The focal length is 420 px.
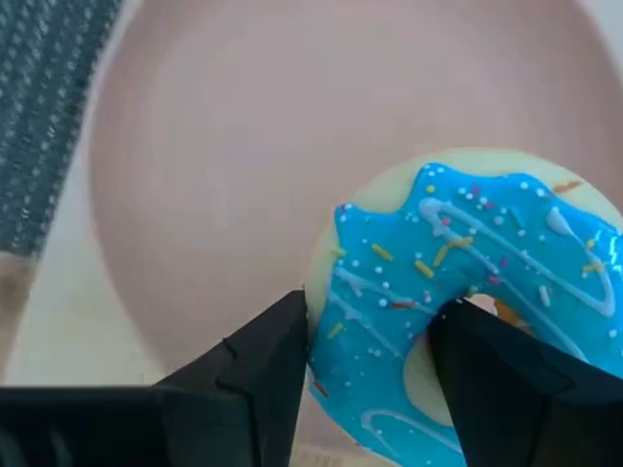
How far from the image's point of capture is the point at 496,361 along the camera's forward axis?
0.226ft

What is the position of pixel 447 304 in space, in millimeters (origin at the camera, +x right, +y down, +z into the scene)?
(31, 16, 95)

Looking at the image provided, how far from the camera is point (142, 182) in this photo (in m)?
0.151

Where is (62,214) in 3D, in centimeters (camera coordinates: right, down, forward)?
(-9.3, -0.7, 16.2)

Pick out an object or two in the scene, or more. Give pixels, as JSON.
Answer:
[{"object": "blue-frosted donut", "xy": [474, 299]}]

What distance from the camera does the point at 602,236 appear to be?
0.257ft

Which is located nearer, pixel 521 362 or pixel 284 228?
pixel 521 362

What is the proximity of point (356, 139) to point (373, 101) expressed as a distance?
16 mm

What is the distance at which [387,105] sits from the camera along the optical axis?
16.6 centimetres

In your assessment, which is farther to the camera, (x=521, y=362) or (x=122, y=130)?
(x=122, y=130)

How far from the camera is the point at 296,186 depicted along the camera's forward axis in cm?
16.3

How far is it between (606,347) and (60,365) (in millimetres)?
175

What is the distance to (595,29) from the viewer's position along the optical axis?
0.150 meters

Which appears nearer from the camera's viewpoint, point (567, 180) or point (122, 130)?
point (567, 180)

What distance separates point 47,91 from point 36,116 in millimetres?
10

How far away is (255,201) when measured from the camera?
0.162 m

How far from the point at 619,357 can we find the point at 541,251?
2.8cm

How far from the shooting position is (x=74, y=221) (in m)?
0.162
